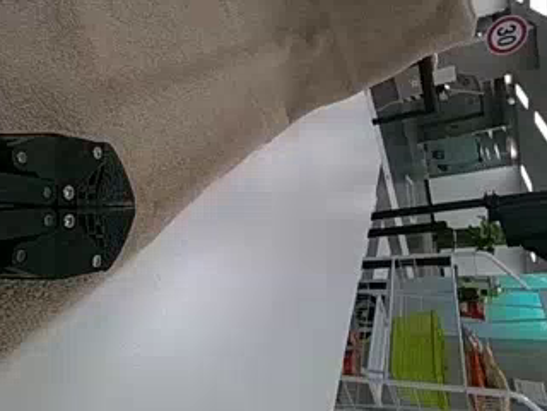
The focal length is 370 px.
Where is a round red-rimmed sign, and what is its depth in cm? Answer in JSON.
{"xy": [508, 29], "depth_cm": 478.7}
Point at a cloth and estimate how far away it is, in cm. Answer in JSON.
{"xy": [176, 79], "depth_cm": 28.4}
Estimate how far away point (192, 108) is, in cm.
29.4
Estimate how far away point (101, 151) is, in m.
0.175
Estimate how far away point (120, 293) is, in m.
0.216
